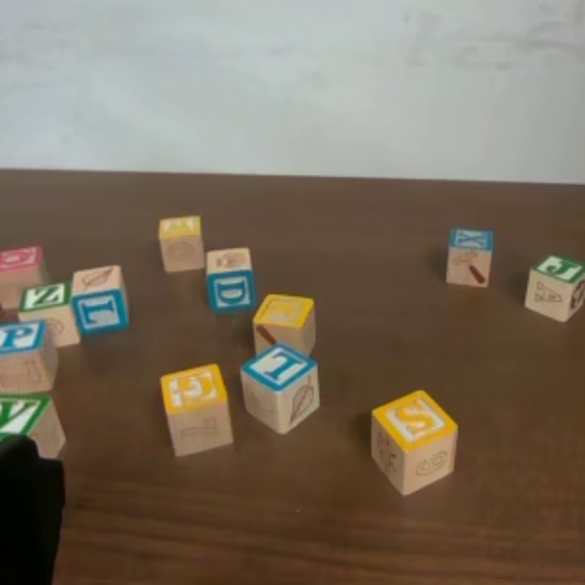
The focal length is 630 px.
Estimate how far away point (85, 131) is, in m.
0.645
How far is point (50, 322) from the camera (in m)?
0.394
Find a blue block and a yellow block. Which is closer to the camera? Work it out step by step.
Blue block: pixel (231, 285), depth ≈ 43.2 cm
Yellow block: pixel (416, 422), depth ≈ 30.1 cm
Comparison: 30.1 < 43.2
Closer: yellow block
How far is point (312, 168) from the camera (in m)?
0.646
